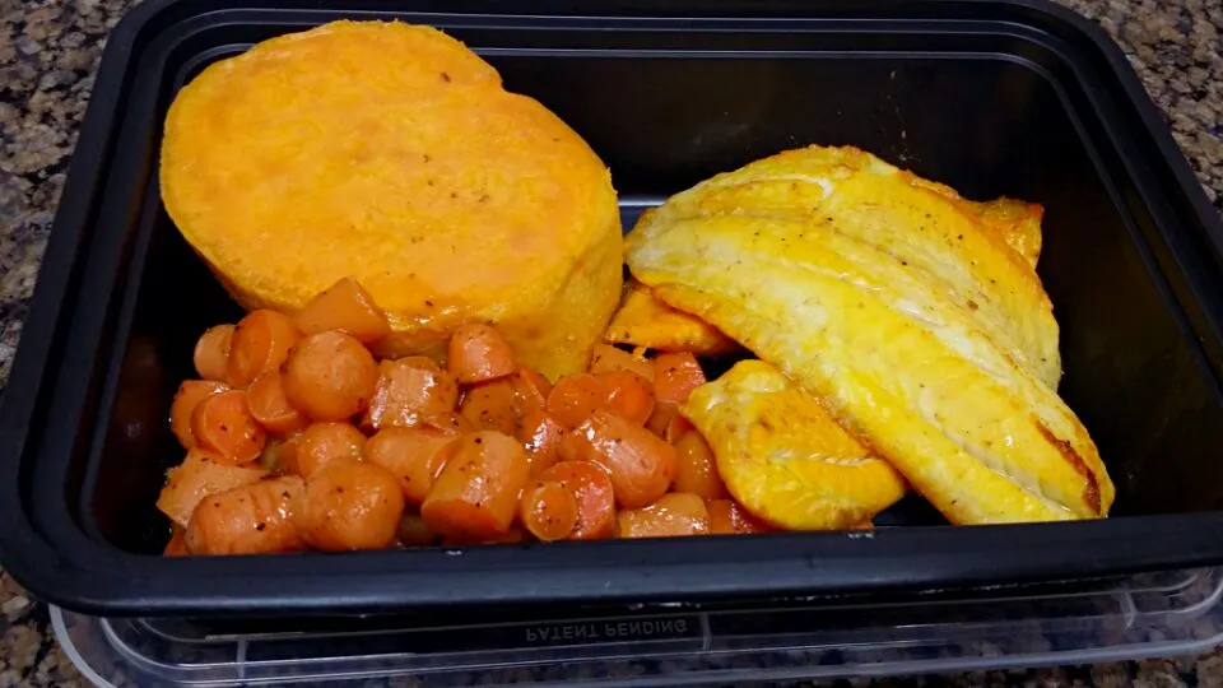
* **the carrot slice near <247, 520> depth value (cm):** 26.3
* **closer: the spot at <748, 93> or the grilled fish fillet near <887, 325>:** grilled fish fillet near <887, 325>
* **real distance the carrot slice near <247, 520> to the round sweet potato slice near <398, 190> (cm):** 7.1
* **the round sweet potato slice near <398, 190> camera distance (cm):** 30.1
* **the spot at <1004, 403> camera distance (cm):** 29.2
